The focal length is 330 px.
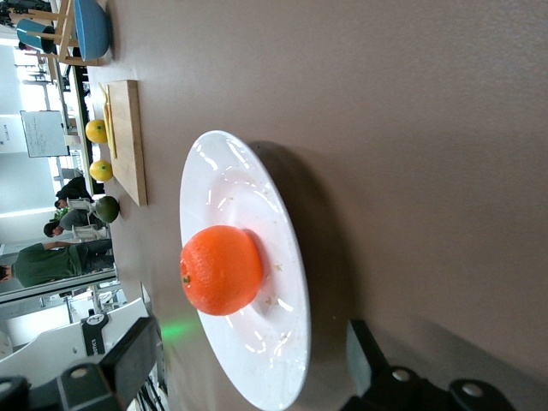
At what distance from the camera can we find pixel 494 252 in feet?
0.43

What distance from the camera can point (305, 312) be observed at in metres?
0.18

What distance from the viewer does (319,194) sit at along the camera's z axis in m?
0.22

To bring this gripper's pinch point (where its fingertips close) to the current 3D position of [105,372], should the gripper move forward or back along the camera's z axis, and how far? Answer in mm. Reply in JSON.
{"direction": "back", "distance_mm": 51}

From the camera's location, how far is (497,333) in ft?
0.44

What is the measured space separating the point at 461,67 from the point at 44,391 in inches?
7.42

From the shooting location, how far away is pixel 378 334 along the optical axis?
0.19 m

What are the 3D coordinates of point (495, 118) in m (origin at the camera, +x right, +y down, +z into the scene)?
(0.083, -0.033, 0.124)

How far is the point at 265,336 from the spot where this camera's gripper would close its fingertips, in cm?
12.8

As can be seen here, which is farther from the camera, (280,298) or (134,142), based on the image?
(134,142)

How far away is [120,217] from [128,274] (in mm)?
189

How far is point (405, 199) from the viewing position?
0.16m

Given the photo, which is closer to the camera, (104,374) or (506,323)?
(104,374)

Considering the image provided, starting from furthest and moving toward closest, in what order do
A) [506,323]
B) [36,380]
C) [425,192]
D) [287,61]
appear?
[36,380]
[287,61]
[425,192]
[506,323]

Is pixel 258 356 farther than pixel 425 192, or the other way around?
pixel 258 356

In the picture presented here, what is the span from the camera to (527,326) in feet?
0.41

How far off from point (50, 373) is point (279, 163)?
2.430 feet

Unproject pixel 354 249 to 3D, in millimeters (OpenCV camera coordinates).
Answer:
(46, 25, 196)

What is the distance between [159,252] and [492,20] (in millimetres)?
627

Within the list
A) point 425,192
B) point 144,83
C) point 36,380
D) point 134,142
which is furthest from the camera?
point 36,380

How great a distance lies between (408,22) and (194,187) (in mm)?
238

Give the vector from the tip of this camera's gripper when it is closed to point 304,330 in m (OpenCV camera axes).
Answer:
(0.027, 0.011, 0.026)

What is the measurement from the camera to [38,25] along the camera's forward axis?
0.91m

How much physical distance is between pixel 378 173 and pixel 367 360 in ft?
0.31

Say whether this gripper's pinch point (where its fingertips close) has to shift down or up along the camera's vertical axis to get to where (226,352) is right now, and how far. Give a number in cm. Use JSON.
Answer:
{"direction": "down", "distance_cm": 8.1}

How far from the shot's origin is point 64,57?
91.3 cm

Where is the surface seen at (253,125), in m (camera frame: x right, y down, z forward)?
(-0.019, -0.068, 0.275)
